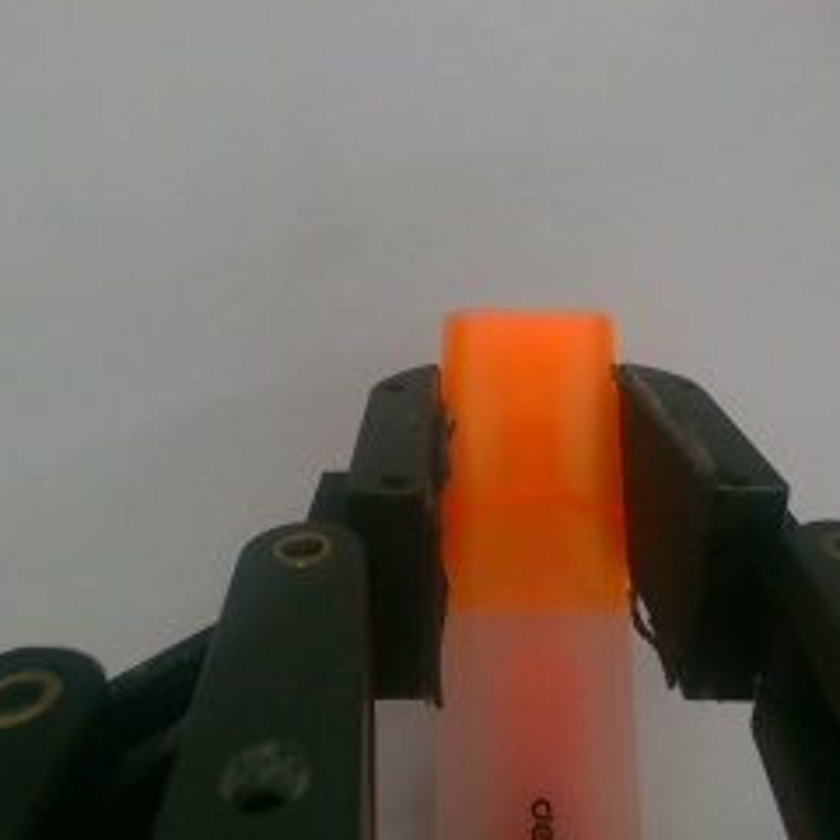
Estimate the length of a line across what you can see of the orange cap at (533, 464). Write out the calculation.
True size ≈ 4.0 cm
Edge pixels: (533, 313), (533, 607)
Size in the image = 607 - 313 = 294 px
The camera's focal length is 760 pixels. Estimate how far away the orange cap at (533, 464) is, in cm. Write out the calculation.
Depth = focal length * true size / size in the image = 760 * 4.0 / 294 = 10.3 cm
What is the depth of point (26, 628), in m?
0.123
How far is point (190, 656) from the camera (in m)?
0.071
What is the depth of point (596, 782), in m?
0.086
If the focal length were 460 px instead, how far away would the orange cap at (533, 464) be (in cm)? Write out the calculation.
Depth = focal length * true size / size in the image = 460 * 4.0 / 294 = 6.3 cm
